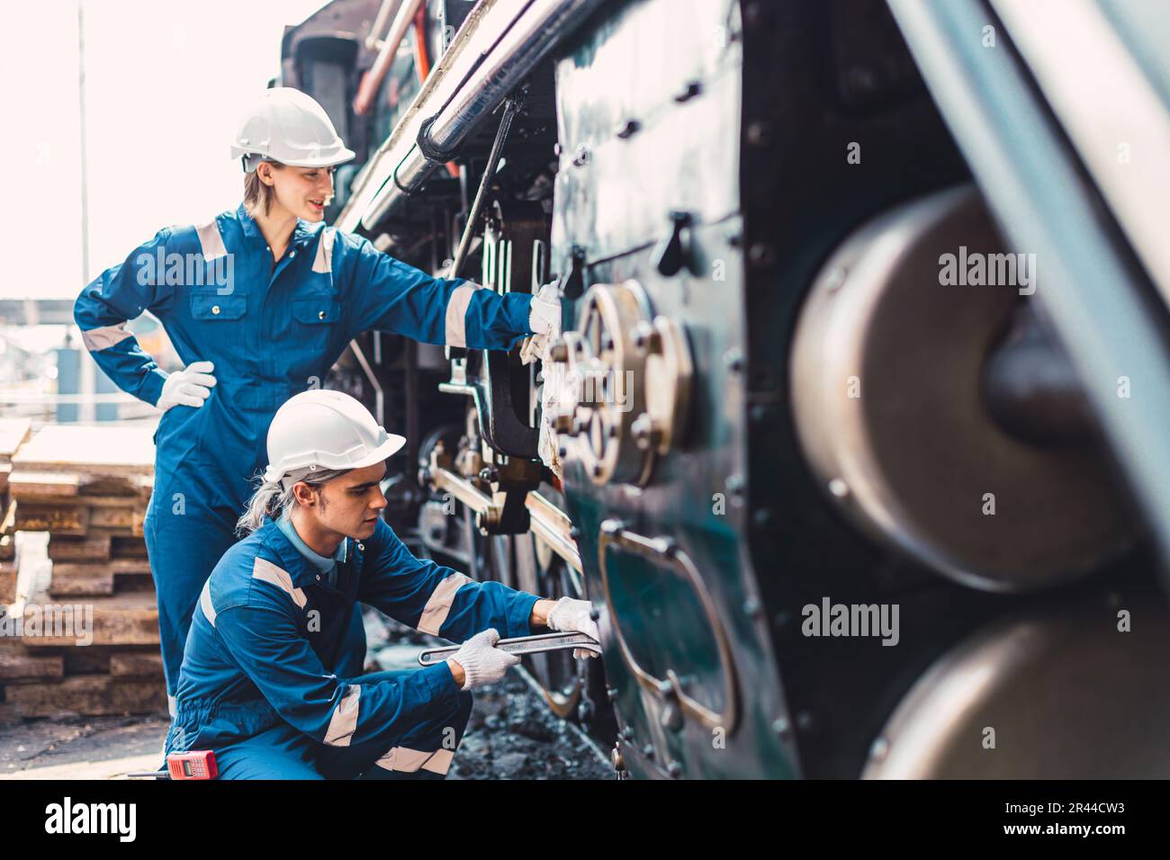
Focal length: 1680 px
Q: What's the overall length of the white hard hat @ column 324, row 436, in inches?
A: ~10.7 inches.
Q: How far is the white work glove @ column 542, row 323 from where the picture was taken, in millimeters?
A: ~3427 millimeters.
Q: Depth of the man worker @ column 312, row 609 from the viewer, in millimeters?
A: ~3449 millimeters.
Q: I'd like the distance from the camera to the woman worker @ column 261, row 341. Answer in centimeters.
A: ~377.5 centimeters.
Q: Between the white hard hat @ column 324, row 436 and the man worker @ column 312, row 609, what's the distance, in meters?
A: ~0.367 meters.
